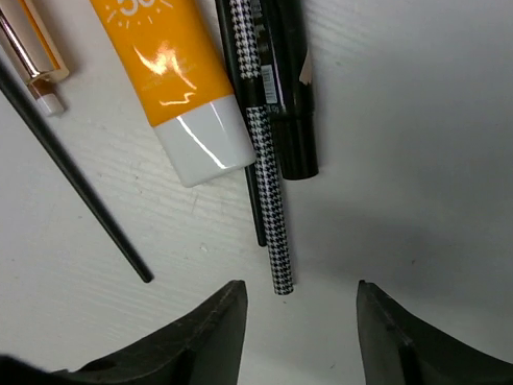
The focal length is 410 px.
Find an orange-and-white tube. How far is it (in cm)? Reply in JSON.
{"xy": [173, 66], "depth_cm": 14.5}
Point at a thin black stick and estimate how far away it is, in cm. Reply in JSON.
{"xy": [64, 170], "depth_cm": 17.6}
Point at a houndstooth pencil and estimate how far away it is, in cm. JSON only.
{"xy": [267, 191], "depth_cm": 16.8}
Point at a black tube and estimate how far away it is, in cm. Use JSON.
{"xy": [288, 97], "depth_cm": 14.7}
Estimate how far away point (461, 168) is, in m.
0.17
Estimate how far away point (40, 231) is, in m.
0.19
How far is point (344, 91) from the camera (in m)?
0.16
